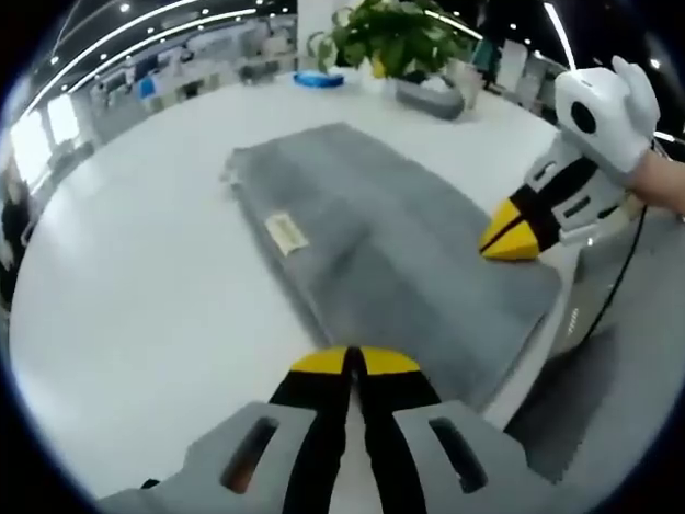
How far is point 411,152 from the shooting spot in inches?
11.40

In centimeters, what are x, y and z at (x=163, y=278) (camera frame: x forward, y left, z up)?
(15.9, 15.6, -2.0)

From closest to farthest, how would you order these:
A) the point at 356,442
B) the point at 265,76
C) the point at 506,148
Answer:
the point at 356,442 → the point at 506,148 → the point at 265,76

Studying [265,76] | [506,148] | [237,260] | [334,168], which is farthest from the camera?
[265,76]

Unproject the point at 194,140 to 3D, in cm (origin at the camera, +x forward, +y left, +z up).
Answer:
(33.5, 28.2, 21.6)

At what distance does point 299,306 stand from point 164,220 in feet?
0.63

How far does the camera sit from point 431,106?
0.40 meters

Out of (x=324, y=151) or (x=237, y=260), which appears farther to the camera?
(x=324, y=151)

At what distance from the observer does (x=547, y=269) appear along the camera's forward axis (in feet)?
0.50

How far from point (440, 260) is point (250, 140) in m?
0.32

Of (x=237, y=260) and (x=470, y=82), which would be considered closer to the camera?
(x=237, y=260)

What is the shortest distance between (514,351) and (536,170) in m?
0.14

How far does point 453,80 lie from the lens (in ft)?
1.21

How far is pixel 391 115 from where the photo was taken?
0.39 meters

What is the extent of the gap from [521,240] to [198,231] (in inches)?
10.86

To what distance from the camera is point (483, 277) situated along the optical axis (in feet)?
0.50

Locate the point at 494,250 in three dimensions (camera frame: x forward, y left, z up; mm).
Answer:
(155, -119, 4)

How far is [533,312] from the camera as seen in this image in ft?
0.42

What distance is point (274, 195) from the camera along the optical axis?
19.9 cm

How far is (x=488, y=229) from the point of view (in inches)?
6.49

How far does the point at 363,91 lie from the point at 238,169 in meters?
0.51

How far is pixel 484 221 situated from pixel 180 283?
0.913 ft

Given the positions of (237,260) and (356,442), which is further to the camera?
(237,260)
